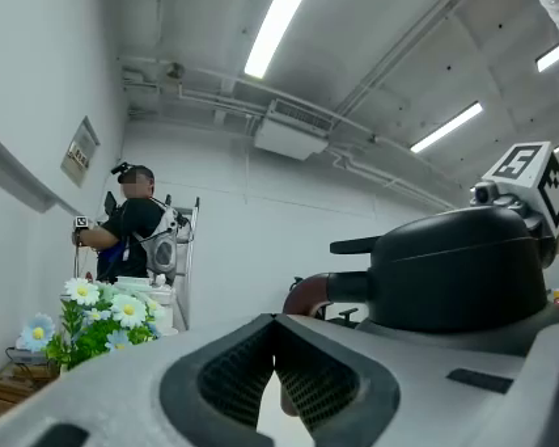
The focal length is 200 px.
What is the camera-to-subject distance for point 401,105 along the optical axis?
8.191 ft

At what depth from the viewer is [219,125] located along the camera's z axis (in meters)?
2.760

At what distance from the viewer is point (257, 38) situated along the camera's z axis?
141.9cm

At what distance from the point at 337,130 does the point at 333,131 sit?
2.75 inches

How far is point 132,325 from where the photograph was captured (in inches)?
5.69

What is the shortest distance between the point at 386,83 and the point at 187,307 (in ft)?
12.441

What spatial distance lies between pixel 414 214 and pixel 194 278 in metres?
4.942

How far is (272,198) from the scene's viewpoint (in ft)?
9.421

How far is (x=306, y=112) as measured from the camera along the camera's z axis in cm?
250.2

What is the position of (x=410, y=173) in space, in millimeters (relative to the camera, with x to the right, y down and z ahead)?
(2952, -1104, 3940)

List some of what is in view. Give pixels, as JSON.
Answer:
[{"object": "kettle", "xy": [468, 266]}]

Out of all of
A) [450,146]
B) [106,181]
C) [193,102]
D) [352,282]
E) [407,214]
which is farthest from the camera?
[407,214]

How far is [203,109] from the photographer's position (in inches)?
101.94

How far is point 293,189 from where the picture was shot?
3064 mm

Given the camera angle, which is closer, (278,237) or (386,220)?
(278,237)

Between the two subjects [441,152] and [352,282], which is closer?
[352,282]

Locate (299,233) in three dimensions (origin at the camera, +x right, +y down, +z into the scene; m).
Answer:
(0.289, 0.155, 2.895)

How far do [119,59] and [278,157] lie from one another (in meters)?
2.521
